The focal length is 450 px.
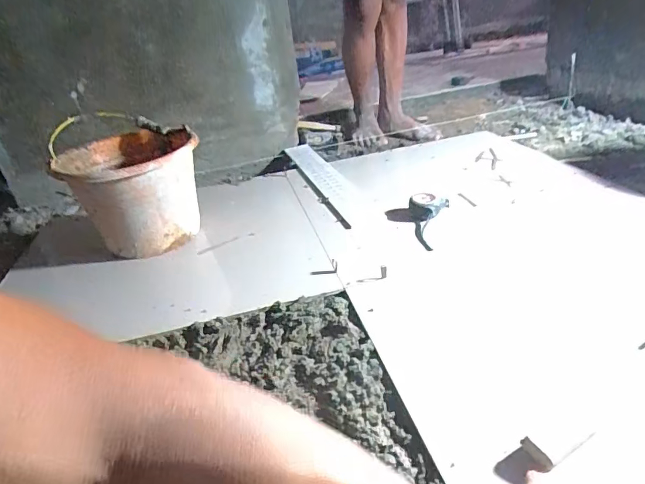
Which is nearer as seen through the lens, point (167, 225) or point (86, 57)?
point (167, 225)

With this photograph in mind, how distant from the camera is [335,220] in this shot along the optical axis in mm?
903

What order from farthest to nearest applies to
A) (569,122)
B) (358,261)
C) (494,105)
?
(494,105)
(569,122)
(358,261)

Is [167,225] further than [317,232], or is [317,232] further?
[317,232]

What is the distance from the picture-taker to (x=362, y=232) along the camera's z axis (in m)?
0.829

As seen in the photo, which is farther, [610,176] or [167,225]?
[610,176]

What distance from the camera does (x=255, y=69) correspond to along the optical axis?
117.1 centimetres

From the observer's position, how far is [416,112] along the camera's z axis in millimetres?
1711

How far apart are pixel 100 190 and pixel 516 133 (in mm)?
1083

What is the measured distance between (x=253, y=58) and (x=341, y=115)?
373mm

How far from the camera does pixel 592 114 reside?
1.269m

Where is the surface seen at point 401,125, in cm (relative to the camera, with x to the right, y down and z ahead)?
(23.4, -34.6, 131.9)

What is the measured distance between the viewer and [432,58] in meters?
2.324

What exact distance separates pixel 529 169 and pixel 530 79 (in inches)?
26.84

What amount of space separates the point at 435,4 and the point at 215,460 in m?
2.141

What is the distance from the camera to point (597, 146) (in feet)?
3.569

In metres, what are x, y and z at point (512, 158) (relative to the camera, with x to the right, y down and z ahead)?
(0.443, -0.195, 1.040)

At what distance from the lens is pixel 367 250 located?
778mm

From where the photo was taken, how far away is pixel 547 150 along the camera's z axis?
1.122 meters

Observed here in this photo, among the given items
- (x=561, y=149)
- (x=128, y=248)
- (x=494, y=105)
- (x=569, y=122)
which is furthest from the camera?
(x=494, y=105)

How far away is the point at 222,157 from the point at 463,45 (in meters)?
1.546

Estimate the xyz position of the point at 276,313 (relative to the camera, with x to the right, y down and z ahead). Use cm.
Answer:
(-6.6, 10.4, 64.7)

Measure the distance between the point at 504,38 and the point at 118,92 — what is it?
1.803 m
